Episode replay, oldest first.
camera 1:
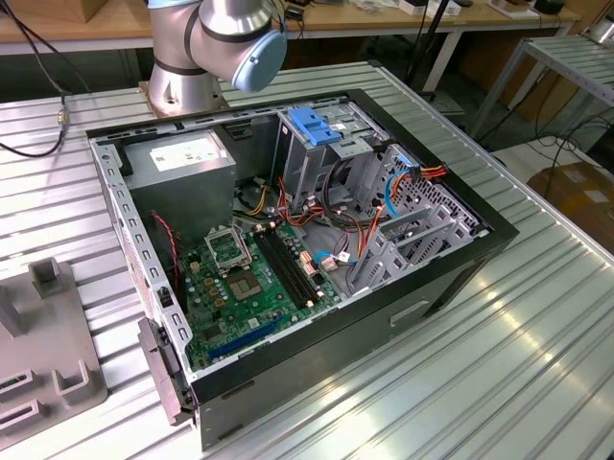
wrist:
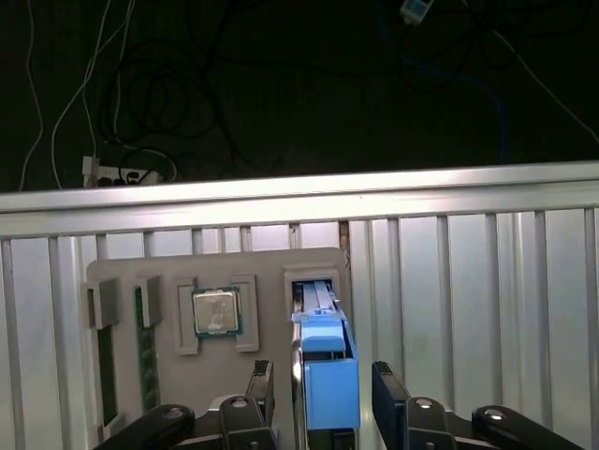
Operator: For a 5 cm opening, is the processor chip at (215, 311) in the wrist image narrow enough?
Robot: Yes
